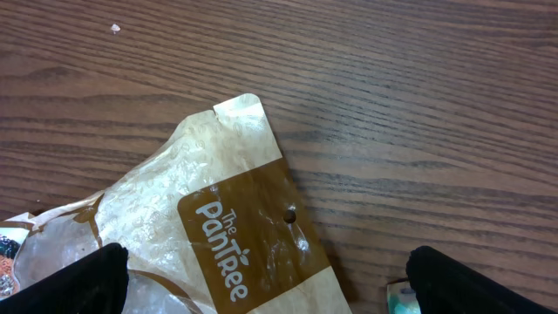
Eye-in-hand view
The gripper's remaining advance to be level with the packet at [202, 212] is 0.054 meters.
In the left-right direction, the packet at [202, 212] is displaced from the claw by 0.040 meters left.
